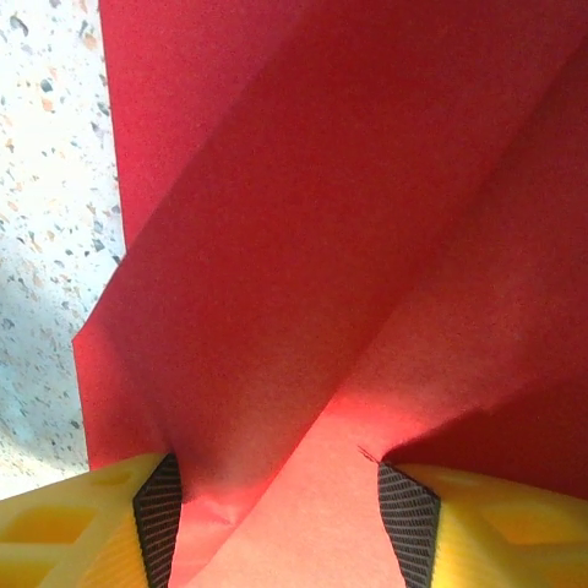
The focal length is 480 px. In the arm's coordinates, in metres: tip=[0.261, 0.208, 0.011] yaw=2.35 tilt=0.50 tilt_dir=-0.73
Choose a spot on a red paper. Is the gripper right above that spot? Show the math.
Red paper: pixel (410, 229)
Where the gripper would land: (305, 452)
Offset right in the image ≈ 0.016 m
Offset up in the image ≈ 0.052 m
Image right, in the arm's axes = (cos(yaw), sin(yaw)) = (cos(2.35), sin(2.35)) = (-0.703, 0.711)
Image up, in the arm's axes = (-sin(yaw), cos(yaw)) = (-0.711, -0.703)
Move = offset right × image right + offset up × image up = 0.016 × (-0.703, 0.711) + 0.052 × (-0.711, -0.703) = (-0.048, -0.025) m
Goal = tip + move = (0.261, 0.208) + (-0.048, -0.025) = (0.213, 0.183) m
Distance to move = √((-0.048)² + (-0.025)²) = 0.054 m
Lined up (within 0.02 m)? 0.054 ≥ 0.02, so no
